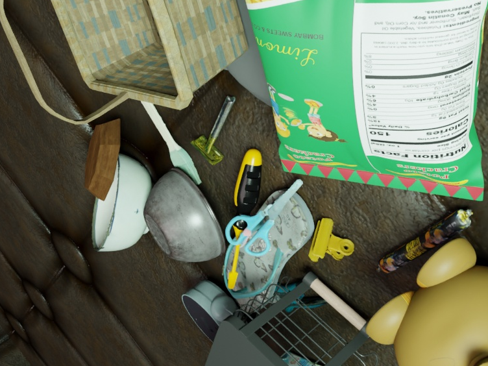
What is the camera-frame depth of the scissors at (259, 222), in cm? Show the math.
Opposite edges: (298, 179), (260, 256)
Real size across the view ≈ 10.4 cm
Apparent size = √((298 - 260)² + (256 - 179)²) = 86 px
Focal length ≈ 600 px
Distance = focal length × real size / apparent size = 600 × 10.4 / 86 = 72.6 cm
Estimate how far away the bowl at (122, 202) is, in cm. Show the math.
Opposite edges: (121, 153), (113, 251)
Real size across the view ≈ 15.1 cm
Apparent size = √((121 - 113)² + (251 - 153)²) = 98 px
Distance = focal length × real size / apparent size = 600 × 15.1 / 98 = 92.4 cm
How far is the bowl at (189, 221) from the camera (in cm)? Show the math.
Opposite edges: (162, 175), (214, 258)
Real size across the view ≈ 13.9 cm
Apparent size = √((214 - 162)² + (258 - 175)²) = 98 px
Distance = focal length × real size / apparent size = 600 × 13.9 / 98 = 85.1 cm
